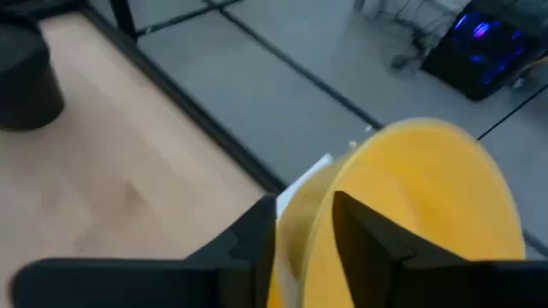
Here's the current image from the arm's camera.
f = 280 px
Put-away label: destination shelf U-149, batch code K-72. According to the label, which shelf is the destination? The destination is shelf U-149.
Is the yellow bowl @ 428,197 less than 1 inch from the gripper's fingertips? Nope.
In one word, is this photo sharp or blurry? Blurry
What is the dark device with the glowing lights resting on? It is resting on the grey tiled floor.
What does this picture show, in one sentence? A black gripper is at a rounded yellow object beside a light wood-coloured surface, with a grey tiled floor and a dark device with blue lights in the background.
